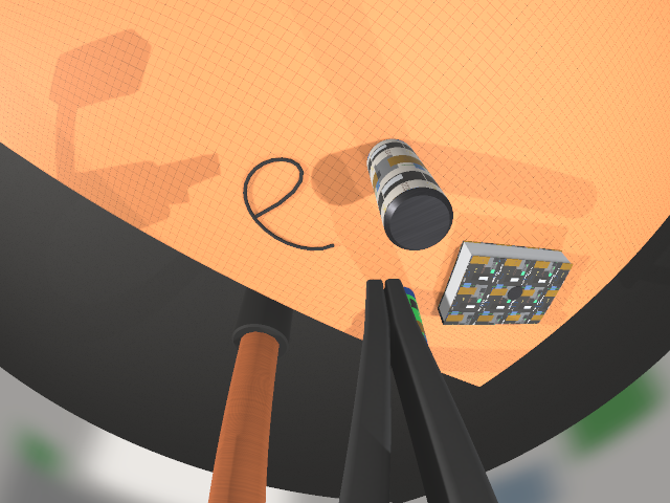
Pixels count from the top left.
Q1. Camera-to-point at 35,55 range? In centimetres, please.
A1. 23.1

Q2. closest to cam between the book seen at 493,280 and the point at 284,409?
A2. book seen at 493,280

Q3. For this photo, is the can seen at 407,197 or the coin seen at 515,292 closer to the camera?
A3. can

